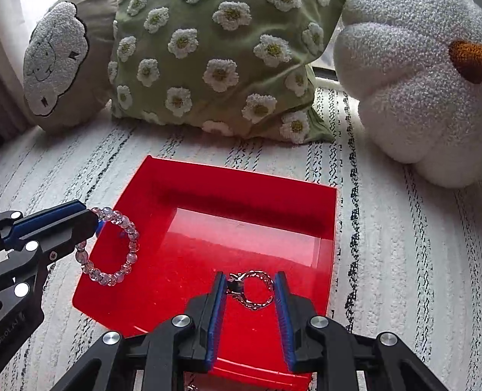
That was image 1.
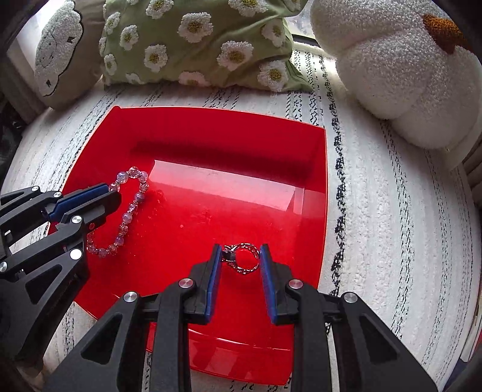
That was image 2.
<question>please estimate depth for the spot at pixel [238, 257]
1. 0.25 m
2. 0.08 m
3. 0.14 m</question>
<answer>3. 0.14 m</answer>
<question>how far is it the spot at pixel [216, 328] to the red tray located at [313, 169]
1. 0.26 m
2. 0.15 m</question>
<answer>2. 0.15 m</answer>
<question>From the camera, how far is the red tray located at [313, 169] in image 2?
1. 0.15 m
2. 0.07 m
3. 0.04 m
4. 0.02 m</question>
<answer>1. 0.15 m</answer>
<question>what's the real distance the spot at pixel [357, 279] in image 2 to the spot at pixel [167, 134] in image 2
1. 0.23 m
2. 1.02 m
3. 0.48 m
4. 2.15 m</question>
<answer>1. 0.23 m</answer>
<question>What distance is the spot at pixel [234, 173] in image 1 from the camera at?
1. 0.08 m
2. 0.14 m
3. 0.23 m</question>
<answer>3. 0.23 m</answer>
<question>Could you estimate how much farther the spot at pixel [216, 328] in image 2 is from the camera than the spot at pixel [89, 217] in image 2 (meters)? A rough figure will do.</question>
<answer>0.03 m</answer>
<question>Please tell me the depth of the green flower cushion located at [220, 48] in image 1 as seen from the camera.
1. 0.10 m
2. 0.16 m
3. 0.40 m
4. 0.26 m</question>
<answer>4. 0.26 m</answer>
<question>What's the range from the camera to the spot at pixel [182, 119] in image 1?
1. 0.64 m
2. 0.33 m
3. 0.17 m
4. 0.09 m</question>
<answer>2. 0.33 m</answer>
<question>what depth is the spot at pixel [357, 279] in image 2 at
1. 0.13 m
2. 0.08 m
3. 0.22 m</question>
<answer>1. 0.13 m</answer>
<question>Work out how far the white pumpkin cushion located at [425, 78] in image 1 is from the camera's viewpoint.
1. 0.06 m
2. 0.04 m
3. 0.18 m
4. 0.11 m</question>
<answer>3. 0.18 m</answer>
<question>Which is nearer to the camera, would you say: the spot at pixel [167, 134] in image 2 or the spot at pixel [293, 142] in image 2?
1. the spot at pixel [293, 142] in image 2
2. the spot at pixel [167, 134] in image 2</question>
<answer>1. the spot at pixel [293, 142] in image 2</answer>
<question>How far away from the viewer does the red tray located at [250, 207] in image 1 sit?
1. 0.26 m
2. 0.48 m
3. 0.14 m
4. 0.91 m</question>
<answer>1. 0.26 m</answer>
